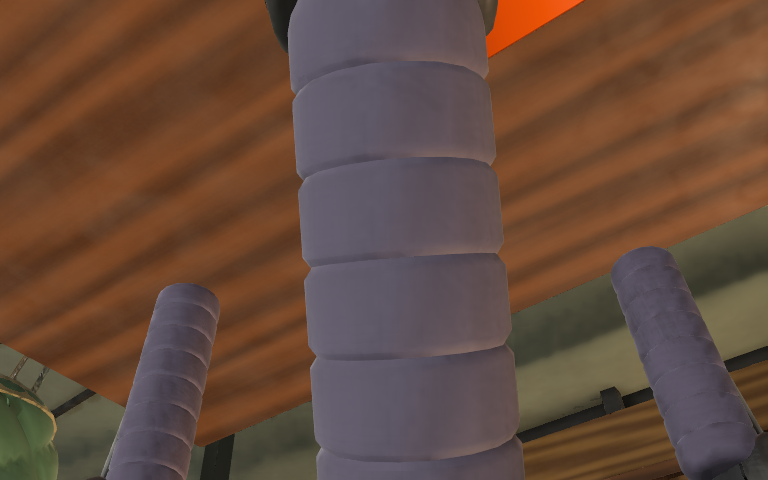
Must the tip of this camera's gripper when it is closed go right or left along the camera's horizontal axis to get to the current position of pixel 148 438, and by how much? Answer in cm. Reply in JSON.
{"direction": "left", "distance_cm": 4.6}

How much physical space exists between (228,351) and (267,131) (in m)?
0.212

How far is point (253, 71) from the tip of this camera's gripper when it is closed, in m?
0.244

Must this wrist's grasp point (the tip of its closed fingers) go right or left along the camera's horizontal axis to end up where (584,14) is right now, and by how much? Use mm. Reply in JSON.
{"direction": "right", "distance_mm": 95}

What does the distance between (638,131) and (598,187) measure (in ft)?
0.143

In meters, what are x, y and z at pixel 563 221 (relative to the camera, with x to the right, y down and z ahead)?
(0.115, -0.012, 0.437)

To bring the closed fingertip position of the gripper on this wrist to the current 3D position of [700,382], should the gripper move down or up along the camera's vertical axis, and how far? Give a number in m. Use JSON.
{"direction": "down", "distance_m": 0.037}

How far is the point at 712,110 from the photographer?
0.380 m

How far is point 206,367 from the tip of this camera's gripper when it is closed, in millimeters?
57

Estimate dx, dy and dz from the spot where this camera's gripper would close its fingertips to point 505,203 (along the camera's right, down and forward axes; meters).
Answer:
(0.072, -0.011, 0.292)

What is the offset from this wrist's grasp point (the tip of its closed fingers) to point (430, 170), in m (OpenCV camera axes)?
(-0.001, 0.007, -0.091)

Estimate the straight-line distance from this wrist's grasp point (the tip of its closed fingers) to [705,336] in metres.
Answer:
0.065

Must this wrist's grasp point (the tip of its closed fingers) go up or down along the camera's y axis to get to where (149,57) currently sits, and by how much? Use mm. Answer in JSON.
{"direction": "up", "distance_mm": 81}

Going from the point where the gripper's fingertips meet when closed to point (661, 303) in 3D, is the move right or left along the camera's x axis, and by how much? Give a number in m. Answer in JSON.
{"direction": "right", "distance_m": 0.051}

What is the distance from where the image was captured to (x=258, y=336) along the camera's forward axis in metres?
0.512

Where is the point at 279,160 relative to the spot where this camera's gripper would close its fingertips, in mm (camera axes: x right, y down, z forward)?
(-64, -34, 263)

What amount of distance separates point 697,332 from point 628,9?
0.251m

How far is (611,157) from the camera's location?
0.401 metres

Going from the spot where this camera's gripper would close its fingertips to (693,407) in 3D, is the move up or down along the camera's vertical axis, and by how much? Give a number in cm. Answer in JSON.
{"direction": "down", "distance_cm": 4.1}

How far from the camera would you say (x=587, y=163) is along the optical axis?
1.324ft
